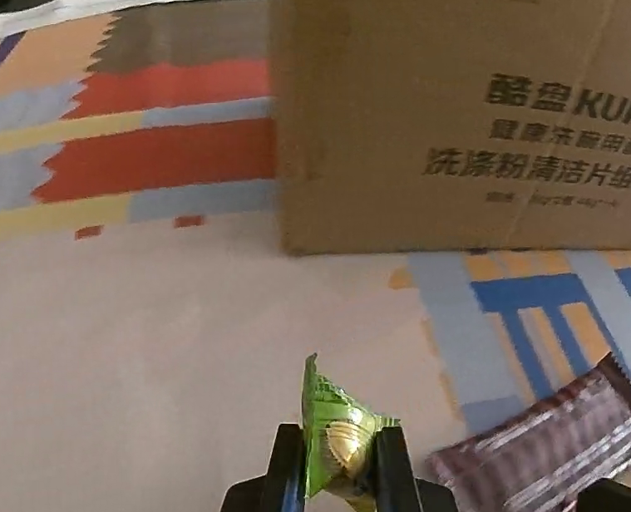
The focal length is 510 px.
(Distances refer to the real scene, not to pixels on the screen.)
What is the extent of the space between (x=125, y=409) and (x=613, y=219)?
9.08 inches

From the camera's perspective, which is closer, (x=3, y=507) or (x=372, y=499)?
(x=372, y=499)

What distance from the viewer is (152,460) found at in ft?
0.506

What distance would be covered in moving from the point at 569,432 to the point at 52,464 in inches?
7.19

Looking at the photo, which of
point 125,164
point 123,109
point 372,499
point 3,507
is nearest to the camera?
point 372,499

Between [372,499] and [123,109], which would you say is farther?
[123,109]

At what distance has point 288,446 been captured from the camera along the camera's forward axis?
0.096 meters

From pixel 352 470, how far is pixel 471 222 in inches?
5.71

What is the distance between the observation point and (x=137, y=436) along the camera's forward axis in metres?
0.160

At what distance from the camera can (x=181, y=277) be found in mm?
210

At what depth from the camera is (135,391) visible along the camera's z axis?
17.2 centimetres

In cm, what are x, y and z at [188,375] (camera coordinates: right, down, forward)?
(-4.7, 4.3, 17.8)

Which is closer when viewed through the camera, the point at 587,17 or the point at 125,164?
the point at 587,17

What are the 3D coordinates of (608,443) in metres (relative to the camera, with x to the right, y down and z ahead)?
(0.108, 0.066, 0.156)

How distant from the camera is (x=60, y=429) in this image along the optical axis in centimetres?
15.8

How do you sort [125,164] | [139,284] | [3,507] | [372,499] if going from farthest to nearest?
[125,164]
[139,284]
[3,507]
[372,499]

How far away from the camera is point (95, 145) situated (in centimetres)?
28.0

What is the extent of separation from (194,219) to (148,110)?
0.116 metres

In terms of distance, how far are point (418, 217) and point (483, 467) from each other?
0.340ft

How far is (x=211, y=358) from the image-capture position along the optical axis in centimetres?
18.4

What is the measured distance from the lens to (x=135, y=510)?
0.464ft

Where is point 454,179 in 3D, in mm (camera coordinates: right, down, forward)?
(54, -30, 194)
